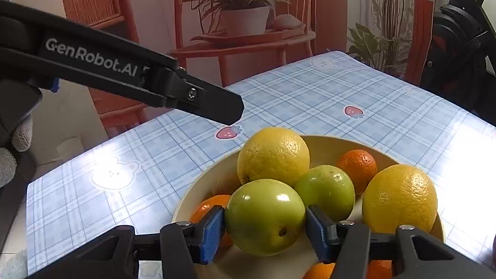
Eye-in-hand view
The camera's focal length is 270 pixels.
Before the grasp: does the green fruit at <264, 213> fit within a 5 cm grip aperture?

Yes

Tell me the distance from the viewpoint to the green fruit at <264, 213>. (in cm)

Its depth is about 12 cm.

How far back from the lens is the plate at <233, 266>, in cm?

18 cm from the camera.

